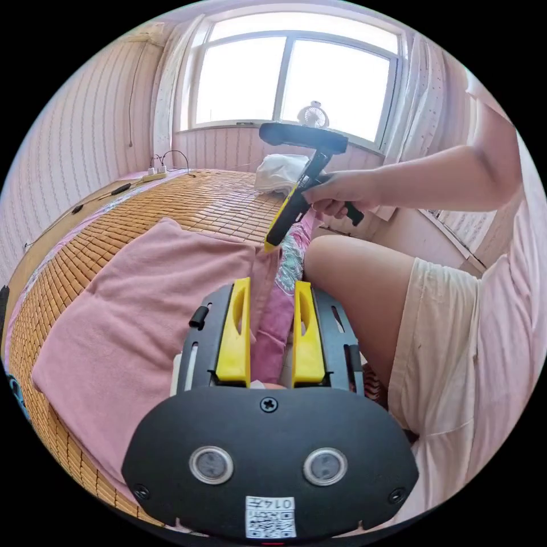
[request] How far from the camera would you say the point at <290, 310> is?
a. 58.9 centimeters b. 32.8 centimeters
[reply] b.
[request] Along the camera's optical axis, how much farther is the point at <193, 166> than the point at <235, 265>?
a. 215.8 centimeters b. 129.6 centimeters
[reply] b.
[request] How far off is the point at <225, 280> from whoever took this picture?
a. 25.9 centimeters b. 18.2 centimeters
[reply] a.
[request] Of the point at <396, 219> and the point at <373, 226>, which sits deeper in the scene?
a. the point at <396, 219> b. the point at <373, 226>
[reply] b.
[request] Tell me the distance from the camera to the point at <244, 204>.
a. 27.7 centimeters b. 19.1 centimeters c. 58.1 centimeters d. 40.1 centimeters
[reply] c.
